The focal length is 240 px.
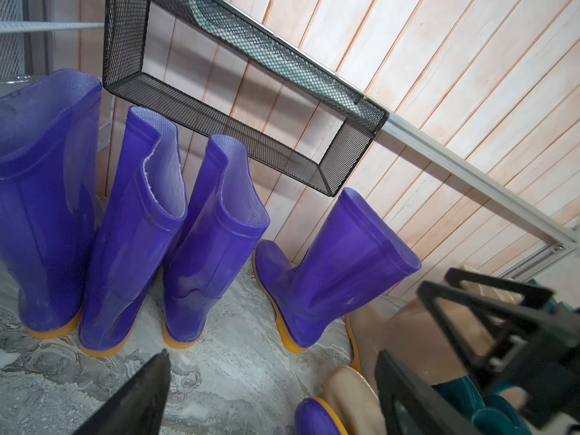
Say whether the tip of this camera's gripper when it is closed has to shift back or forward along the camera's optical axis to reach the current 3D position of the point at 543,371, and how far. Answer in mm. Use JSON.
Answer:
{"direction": "forward", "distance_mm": 52}

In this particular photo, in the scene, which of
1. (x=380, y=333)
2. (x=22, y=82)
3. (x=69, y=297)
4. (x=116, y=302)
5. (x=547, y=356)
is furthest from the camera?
(x=380, y=333)

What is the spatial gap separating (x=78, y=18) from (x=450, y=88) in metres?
0.603

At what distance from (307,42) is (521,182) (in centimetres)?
57.0

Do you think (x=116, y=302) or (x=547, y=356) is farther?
(x=116, y=302)

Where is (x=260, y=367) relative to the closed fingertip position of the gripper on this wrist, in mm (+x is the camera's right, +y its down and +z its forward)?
(-44, 181, 303)

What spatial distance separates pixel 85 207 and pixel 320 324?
362 millimetres

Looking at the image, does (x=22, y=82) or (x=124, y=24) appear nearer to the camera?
(x=124, y=24)

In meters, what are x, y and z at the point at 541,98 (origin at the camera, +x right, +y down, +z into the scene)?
(0.469, -0.210, 0.498)

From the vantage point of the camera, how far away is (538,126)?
528 mm

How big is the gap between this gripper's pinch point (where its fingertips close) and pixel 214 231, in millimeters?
140

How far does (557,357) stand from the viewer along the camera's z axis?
0.142 meters

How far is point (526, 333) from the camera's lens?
0.161 meters

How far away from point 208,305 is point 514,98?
0.638 metres

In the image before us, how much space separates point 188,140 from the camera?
451mm

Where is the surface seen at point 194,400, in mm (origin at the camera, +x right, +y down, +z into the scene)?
(-130, 233, 318)

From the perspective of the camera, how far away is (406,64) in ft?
1.436

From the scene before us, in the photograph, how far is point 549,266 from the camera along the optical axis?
70.7cm

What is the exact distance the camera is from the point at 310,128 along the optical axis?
1.543ft

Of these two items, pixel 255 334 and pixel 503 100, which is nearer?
pixel 255 334

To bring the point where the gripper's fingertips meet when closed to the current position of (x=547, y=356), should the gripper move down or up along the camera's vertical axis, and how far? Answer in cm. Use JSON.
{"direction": "down", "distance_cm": 2.0}

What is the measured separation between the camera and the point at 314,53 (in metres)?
0.407

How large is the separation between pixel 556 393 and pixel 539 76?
1.823 ft

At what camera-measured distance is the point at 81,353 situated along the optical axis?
288 mm

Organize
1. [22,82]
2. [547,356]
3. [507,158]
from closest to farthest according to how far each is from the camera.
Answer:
[547,356]
[22,82]
[507,158]

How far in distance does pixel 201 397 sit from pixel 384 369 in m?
0.338

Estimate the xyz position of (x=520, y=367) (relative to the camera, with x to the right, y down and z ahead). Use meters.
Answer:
(0.137, 0.084, 0.154)
